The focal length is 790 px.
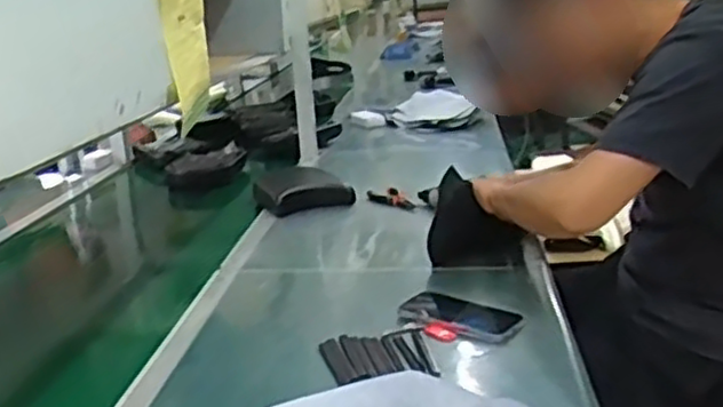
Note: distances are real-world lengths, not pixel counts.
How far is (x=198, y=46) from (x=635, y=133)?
2.010 ft

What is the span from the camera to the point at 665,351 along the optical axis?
3.921 ft

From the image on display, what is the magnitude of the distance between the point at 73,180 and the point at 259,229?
76.3 cm

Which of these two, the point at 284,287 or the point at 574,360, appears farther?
the point at 284,287

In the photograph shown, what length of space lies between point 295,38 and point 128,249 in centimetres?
79.4

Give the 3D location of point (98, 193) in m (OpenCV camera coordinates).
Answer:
(-0.744, -0.028, 2.184)

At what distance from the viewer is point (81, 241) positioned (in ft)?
7.08

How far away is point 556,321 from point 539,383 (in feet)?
0.50

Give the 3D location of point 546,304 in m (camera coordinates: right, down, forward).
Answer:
(0.261, 0.144, 1.150)

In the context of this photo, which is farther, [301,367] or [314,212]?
[314,212]

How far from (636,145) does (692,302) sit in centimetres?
23.9

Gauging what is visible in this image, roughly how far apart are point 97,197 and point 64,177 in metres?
0.12

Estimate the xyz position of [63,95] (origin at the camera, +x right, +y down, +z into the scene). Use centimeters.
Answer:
(-29.3, -10.6, 75.3)

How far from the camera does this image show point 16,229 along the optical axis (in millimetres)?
2061

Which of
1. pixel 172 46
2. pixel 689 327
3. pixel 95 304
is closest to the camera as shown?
pixel 172 46

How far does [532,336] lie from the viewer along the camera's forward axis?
1.03 meters

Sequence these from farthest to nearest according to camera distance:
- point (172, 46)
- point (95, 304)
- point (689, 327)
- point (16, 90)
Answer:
point (95, 304) → point (689, 327) → point (172, 46) → point (16, 90)

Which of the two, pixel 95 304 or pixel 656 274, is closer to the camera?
pixel 656 274

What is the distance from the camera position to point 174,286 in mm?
2036

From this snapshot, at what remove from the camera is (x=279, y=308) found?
168.4cm

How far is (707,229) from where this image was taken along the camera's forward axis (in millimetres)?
1097

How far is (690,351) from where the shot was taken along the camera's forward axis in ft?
3.85

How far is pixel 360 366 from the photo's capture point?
0.97 m
